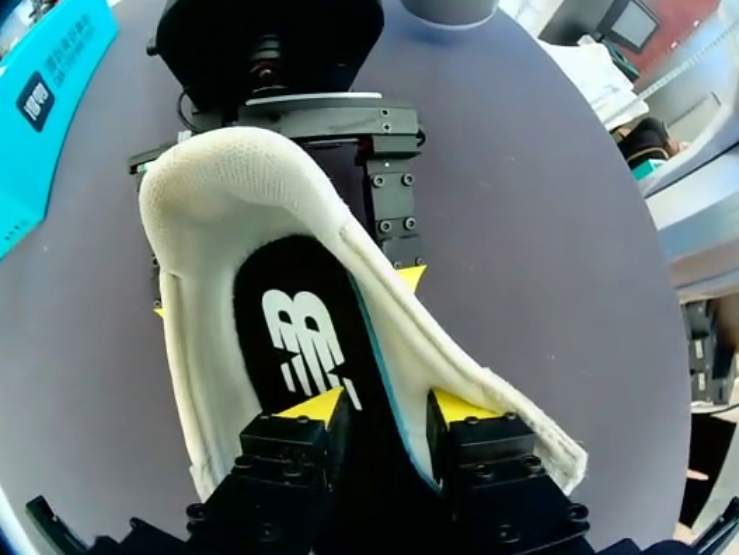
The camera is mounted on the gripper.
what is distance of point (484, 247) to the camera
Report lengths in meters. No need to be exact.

0.19

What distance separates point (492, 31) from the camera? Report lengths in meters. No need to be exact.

0.28

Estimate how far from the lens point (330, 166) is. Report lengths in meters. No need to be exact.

0.19

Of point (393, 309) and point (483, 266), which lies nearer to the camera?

point (393, 309)

